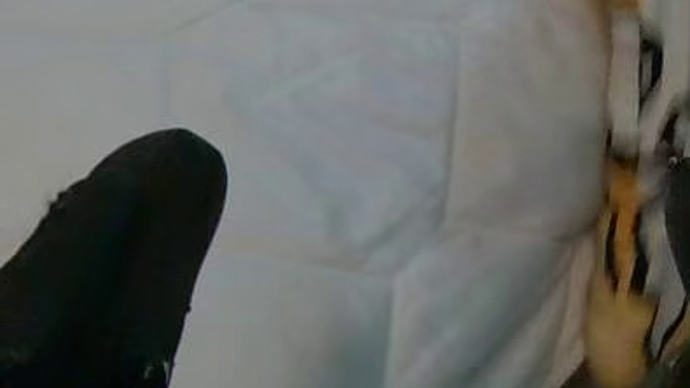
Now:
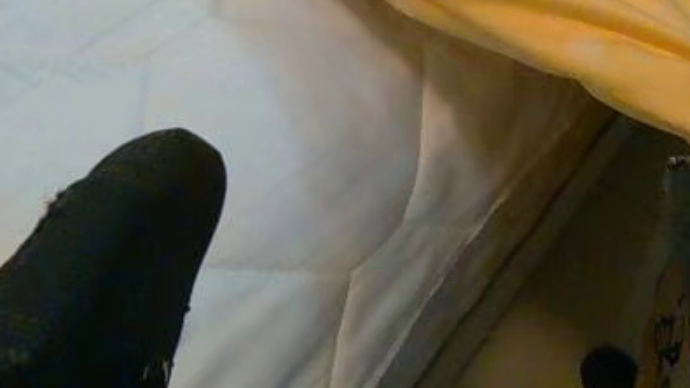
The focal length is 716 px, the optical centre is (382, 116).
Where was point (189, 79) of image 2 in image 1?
hidden
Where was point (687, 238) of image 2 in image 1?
on the gripper
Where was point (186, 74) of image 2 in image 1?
hidden
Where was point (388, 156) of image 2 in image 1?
out of view
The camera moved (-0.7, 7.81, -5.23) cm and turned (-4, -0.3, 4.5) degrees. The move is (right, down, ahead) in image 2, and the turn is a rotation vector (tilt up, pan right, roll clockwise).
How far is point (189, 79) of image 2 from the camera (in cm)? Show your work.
Match in image 1: hidden, so can't triangulate
Depth ≈ 29.6 cm
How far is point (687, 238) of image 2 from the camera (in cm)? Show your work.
Match in image 1: it moves with the camera, so can't triangulate
Depth ≈ 9.5 cm
